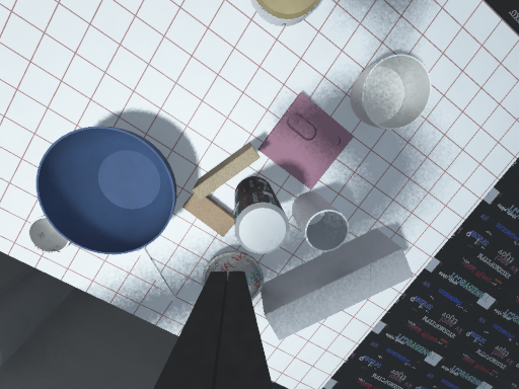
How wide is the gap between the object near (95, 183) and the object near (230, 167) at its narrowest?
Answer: ~1.7 centimetres
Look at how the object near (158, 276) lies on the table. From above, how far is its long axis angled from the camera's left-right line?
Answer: ~66 degrees
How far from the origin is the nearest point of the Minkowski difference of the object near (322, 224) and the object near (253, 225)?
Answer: ~3.1 centimetres
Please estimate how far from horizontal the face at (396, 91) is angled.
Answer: ~0 degrees
